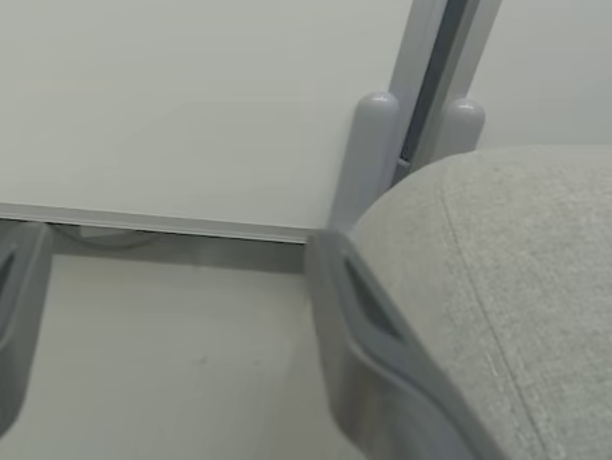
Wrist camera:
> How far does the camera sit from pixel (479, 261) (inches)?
10.6 inches
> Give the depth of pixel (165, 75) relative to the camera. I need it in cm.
59.1 centimeters
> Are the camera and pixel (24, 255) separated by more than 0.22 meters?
no
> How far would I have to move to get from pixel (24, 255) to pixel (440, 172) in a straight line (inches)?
10.8 inches
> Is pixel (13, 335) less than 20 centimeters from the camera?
yes
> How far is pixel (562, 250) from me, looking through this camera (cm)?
26.4 centimeters
